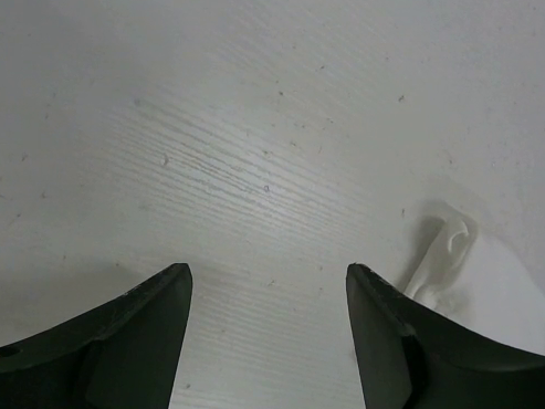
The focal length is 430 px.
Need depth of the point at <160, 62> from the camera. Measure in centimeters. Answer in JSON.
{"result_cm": 18.0}
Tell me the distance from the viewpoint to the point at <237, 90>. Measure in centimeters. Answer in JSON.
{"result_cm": 19.6}
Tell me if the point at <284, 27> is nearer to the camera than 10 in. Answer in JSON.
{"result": true}
